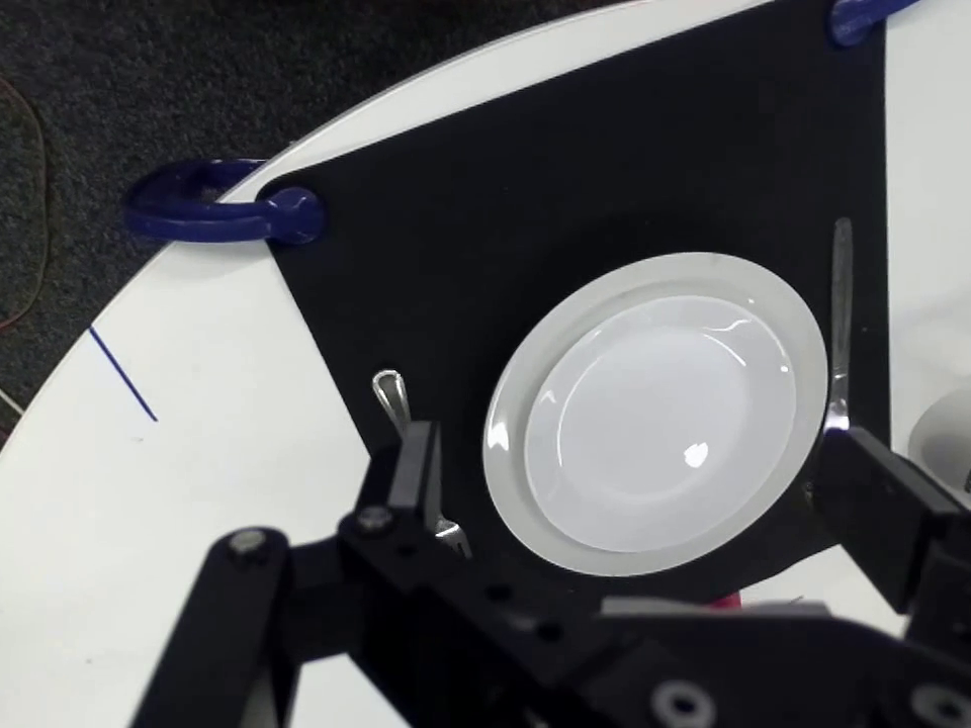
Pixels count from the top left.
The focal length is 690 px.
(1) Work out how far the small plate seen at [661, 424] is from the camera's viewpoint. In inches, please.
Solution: approximately 18.5 in
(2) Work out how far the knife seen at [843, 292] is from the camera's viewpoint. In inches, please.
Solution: approximately 18.4 in
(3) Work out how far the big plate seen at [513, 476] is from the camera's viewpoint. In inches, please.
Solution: approximately 17.7 in
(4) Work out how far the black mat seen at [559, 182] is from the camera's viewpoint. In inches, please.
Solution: approximately 15.5 in
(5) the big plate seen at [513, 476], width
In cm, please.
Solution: approximately 23.8 cm
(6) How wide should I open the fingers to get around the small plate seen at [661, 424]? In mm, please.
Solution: approximately 237 mm
